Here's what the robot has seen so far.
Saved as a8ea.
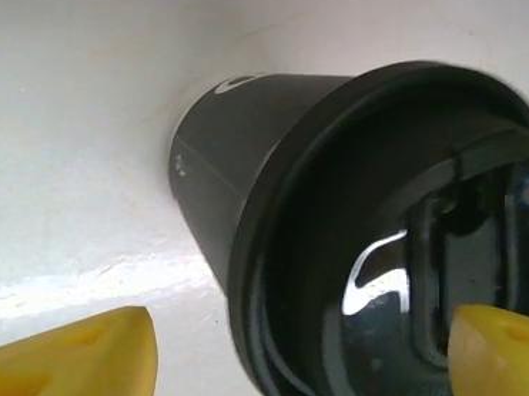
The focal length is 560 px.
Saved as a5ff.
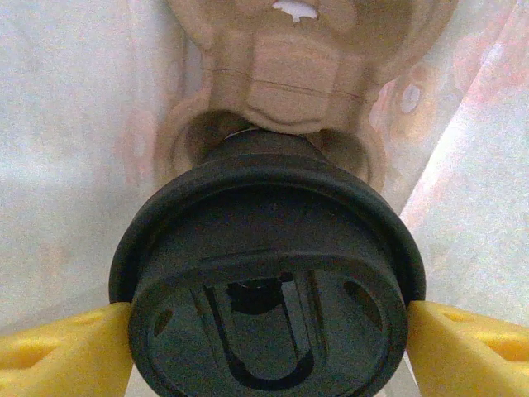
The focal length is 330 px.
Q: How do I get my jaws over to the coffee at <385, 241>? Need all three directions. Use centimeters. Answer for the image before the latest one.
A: Right 1.5 centimetres, then up 1.0 centimetres, then forward 1.2 centimetres
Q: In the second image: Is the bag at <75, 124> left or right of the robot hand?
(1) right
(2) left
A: 2
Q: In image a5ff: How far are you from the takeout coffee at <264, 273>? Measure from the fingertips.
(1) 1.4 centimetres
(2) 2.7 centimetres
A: 2
